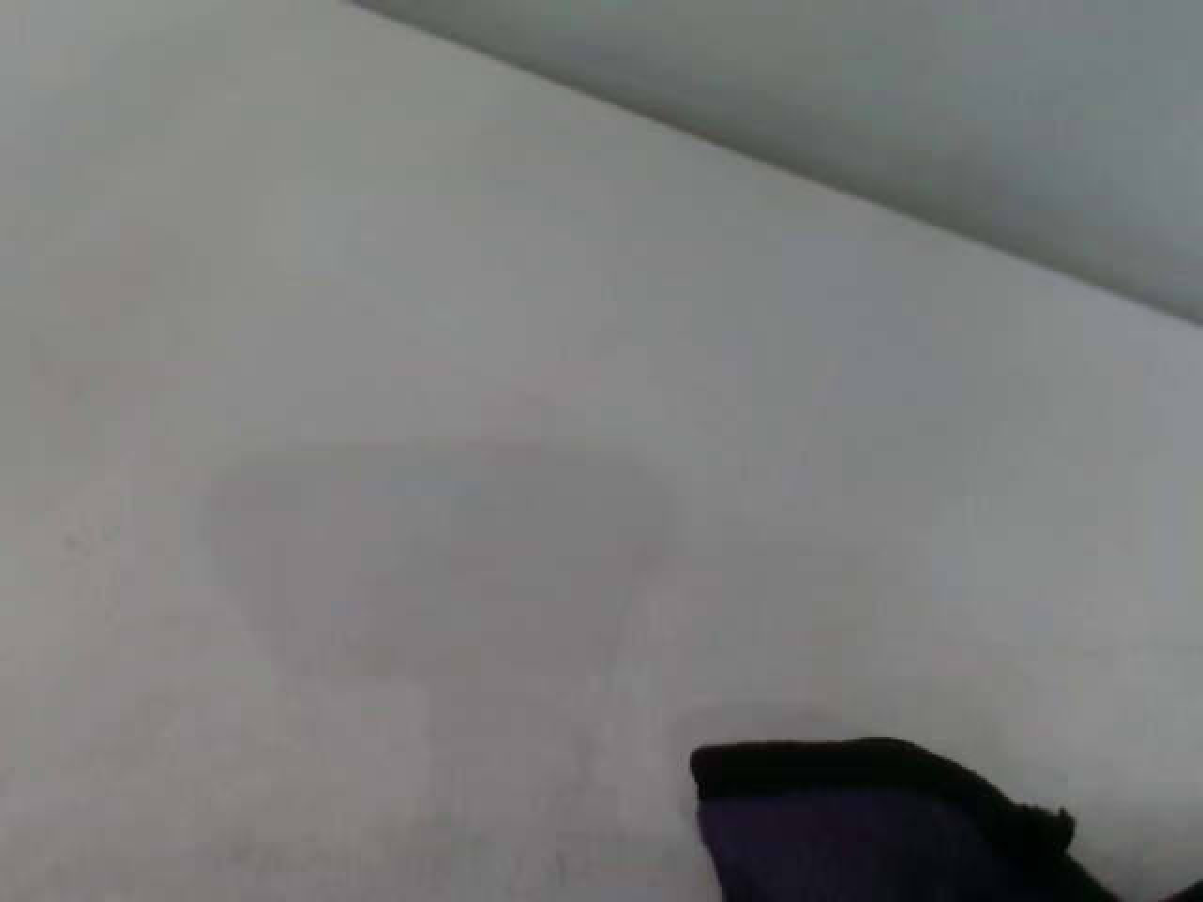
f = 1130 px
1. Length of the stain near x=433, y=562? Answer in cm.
12.0 cm.
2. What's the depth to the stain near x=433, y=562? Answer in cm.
30.5 cm.
